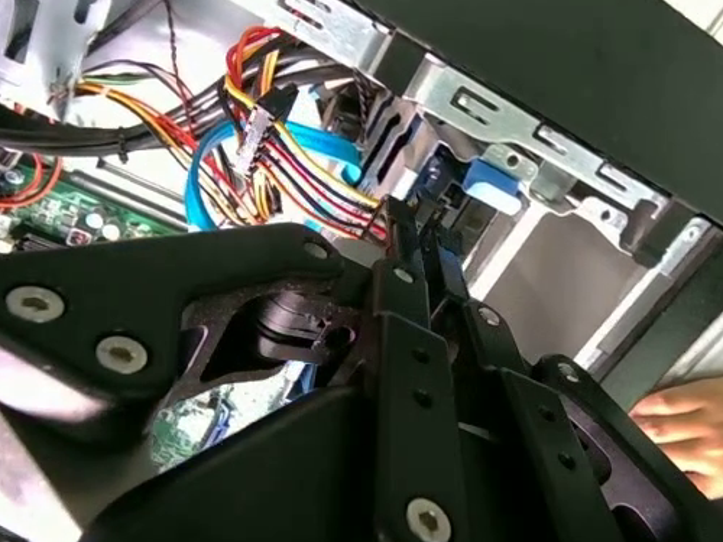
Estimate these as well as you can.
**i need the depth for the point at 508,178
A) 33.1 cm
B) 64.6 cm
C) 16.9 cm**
C

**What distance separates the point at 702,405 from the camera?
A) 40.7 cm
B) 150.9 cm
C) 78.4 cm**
A

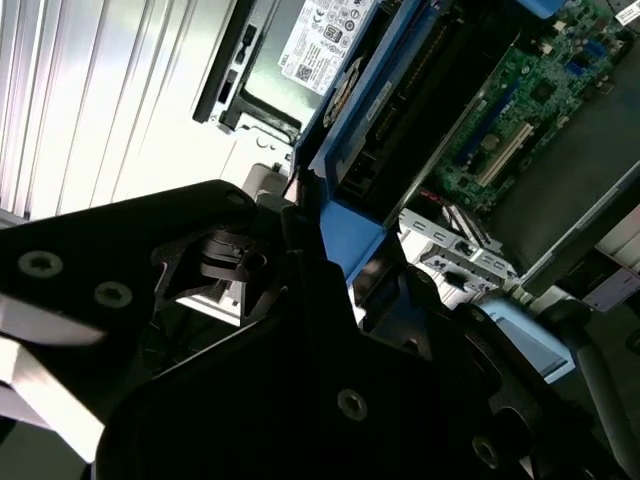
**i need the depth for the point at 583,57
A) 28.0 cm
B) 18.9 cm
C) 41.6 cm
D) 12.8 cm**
C

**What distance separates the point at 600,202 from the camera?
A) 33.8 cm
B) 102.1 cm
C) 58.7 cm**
A

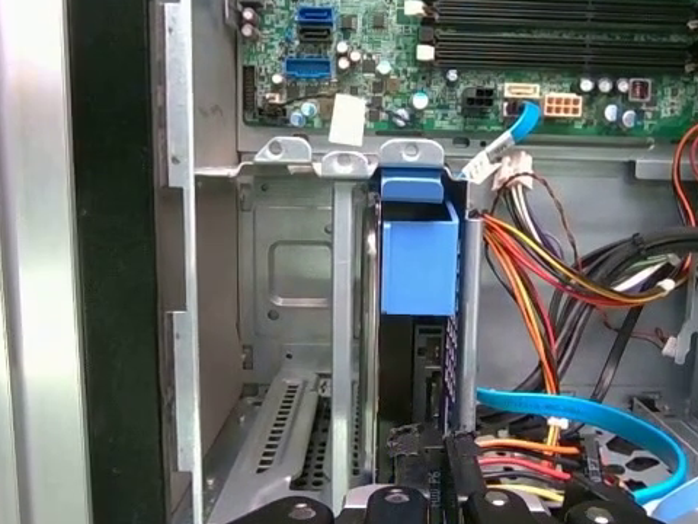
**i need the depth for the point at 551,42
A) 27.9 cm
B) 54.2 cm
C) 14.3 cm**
A

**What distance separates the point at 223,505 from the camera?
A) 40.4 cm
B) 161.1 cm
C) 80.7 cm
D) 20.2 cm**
D

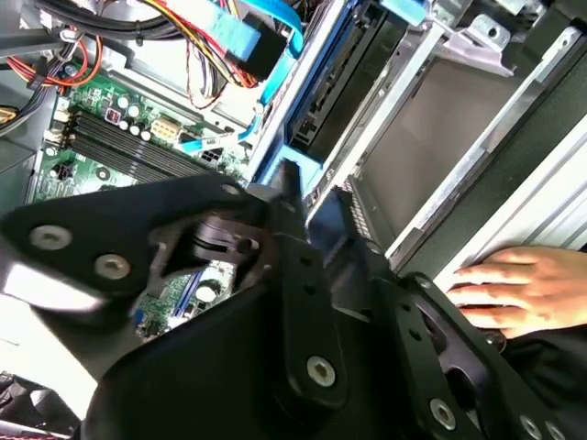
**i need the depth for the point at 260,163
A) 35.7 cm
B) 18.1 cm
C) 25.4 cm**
B

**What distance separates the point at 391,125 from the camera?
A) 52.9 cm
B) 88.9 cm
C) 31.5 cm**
C

